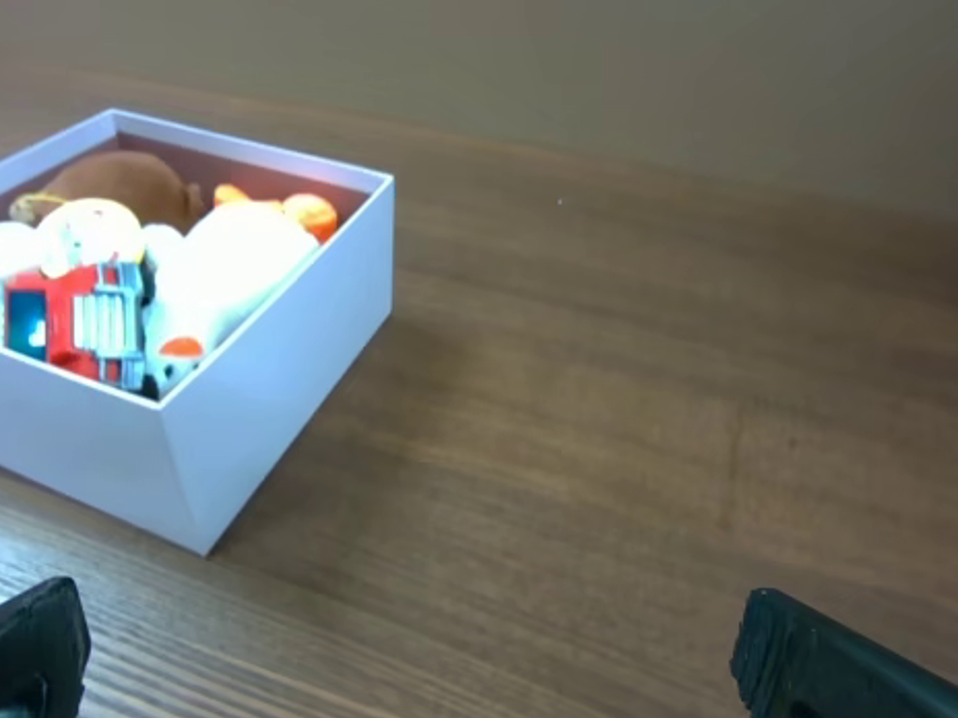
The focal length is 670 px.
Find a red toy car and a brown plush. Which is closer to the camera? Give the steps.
Red toy car: at (65, 318), depth: about 26.9 cm
Brown plush: at (124, 176), depth: about 35.6 cm
Comparison: 26.9 < 35.6
Answer: red toy car
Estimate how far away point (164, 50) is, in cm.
66.9
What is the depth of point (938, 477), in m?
0.34
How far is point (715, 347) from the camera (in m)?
0.41
